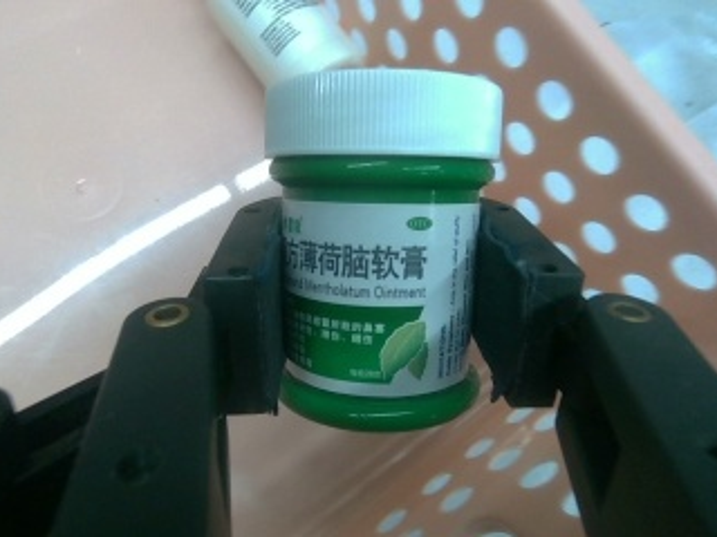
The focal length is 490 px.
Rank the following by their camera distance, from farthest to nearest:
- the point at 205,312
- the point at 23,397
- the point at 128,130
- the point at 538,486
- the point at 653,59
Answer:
the point at 653,59, the point at 128,130, the point at 23,397, the point at 538,486, the point at 205,312

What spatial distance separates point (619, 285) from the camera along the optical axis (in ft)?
0.39

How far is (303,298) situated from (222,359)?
0.067 feet

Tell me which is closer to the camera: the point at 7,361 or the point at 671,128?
the point at 671,128

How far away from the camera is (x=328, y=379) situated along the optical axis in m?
0.09

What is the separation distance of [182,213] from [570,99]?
0.381 feet

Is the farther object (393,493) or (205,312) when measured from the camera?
(393,493)

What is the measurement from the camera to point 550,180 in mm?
119

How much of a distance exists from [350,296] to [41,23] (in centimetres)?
16.2

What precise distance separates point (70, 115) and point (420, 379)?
146mm

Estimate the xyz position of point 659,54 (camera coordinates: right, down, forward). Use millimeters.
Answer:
(118, -84, 192)

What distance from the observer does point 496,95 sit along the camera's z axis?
93mm

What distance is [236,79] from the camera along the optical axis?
0.17 metres

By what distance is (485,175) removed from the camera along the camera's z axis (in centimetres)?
9.1

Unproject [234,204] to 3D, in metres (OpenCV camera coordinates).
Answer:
(-0.041, -0.021, 0.159)

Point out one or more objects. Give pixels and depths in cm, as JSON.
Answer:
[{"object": "white bottle", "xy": [281, 39], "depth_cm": 14.3}, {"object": "white cap", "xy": [384, 110], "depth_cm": 8.1}, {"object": "jar", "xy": [382, 245], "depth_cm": 8.7}]

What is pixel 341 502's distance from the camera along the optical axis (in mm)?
142

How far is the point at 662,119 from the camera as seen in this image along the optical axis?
3.51 inches
